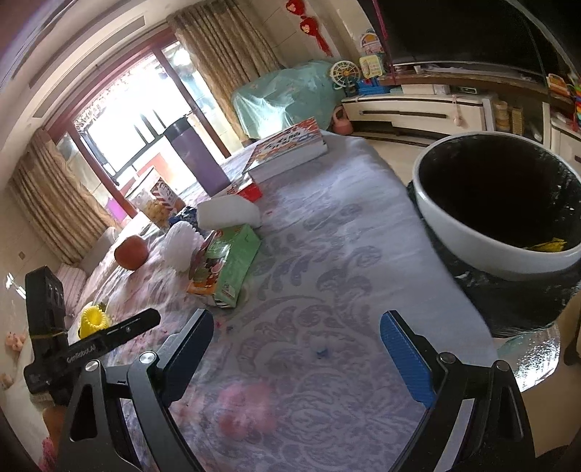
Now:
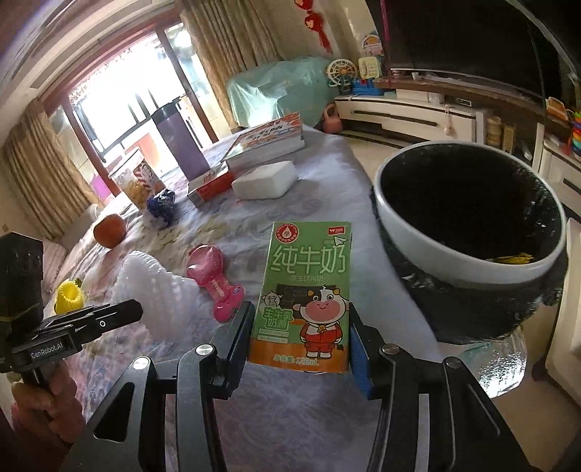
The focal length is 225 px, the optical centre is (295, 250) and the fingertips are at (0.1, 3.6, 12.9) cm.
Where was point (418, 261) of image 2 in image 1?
[468, 258]
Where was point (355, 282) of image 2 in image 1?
[411, 287]
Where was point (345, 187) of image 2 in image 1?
[381, 189]
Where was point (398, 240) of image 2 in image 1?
[446, 239]
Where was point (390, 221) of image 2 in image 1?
[436, 219]
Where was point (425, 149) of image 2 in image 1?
[451, 143]
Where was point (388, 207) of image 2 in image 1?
[434, 205]
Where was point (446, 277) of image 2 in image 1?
[497, 271]
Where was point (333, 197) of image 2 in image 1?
[370, 200]
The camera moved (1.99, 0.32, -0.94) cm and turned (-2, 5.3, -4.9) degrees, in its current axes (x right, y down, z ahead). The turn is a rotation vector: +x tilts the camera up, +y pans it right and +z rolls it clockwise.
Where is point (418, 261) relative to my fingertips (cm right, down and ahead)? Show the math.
In image 1: (468, 258)
Lens distortion: too large to triangulate
Depth by eye ≈ 13.6 cm
Right of the camera ≈ 8.3 cm
Down from the camera ≈ 0.8 cm
Offset = (right, down, depth) - fingertips = (8.3, 0.8, 13.6) - (0.1, 3.6, 12.9) = (8.2, -2.8, 0.7) cm
Would the fingertips close on that exact spot? no
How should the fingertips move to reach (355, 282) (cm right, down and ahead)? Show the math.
In image 1: (411, 287)
Lens distortion: too large to triangulate
Depth by eye ≈ 14.8 cm
Right of the camera ≈ 4.1 cm
Down from the camera ≈ 2.2 cm
Offset = (right, down, depth) - fingertips = (4.1, 2.2, 14.8) - (0.1, 3.6, 12.9) = (4.0, -1.4, 1.9) cm
Would the fingertips close on that exact spot? no
